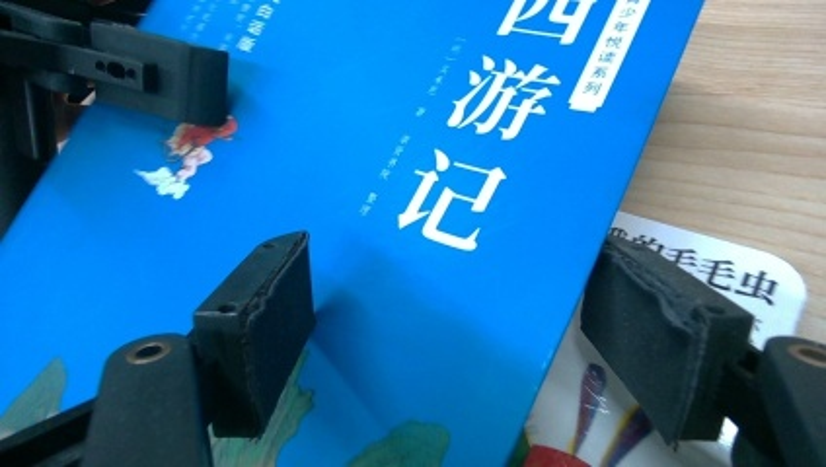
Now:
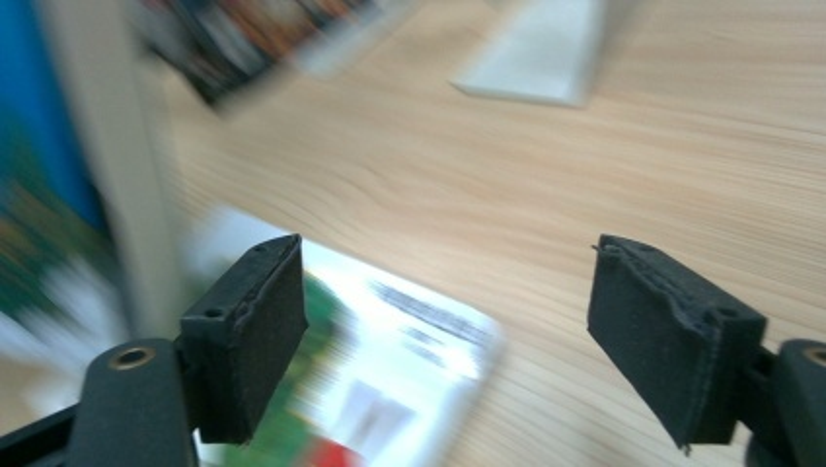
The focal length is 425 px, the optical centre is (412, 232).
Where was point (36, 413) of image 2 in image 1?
hidden
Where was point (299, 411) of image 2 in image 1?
hidden
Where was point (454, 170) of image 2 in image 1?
hidden
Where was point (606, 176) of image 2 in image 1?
out of view
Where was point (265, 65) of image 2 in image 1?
out of view
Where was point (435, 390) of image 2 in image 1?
hidden
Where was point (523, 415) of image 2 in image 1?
out of view
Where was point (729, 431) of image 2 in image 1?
on the gripper
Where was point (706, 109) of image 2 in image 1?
out of view
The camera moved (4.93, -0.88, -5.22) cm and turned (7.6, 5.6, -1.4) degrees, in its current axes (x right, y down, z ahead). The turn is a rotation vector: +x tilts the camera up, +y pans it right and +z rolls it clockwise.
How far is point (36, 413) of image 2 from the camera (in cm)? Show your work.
Same point in image 1: hidden, so can't triangulate
Depth: about 22.3 cm
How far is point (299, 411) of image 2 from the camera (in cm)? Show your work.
Same point in image 1: hidden, so can't triangulate
Depth: about 15.9 cm
